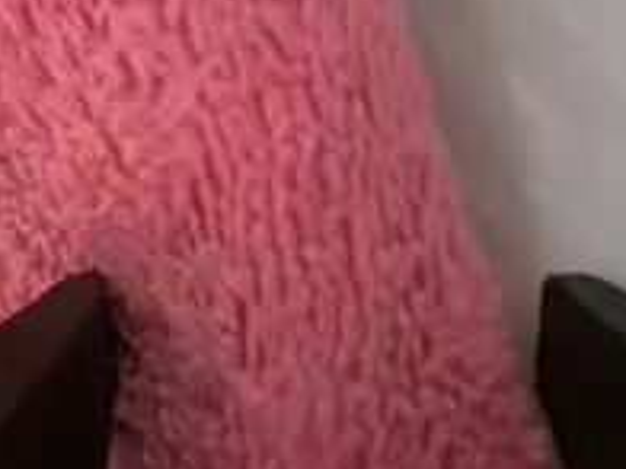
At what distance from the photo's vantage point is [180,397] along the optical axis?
0.10 m

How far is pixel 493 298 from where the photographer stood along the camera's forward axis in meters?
0.10

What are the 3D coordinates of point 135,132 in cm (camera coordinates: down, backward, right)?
(-1.0, -10.3, -1.8)

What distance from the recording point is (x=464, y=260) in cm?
10.3

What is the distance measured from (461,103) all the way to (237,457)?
0.144ft

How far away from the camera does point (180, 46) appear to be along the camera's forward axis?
4.02 inches

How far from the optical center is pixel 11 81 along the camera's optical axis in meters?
0.11

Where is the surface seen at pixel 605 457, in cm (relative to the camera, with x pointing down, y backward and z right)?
(2.0, -9.8, 2.6)

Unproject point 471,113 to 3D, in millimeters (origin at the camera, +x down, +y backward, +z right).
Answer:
(-13, -112, 17)

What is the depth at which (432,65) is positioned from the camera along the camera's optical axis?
114mm

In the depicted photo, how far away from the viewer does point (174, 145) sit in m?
0.10

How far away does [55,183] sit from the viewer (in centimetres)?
10.5

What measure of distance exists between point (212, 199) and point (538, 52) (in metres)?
0.04

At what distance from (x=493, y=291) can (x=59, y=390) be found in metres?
0.04

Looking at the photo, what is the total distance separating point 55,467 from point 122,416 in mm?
25

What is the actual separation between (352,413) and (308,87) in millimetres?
32

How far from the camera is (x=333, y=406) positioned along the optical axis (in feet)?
0.33
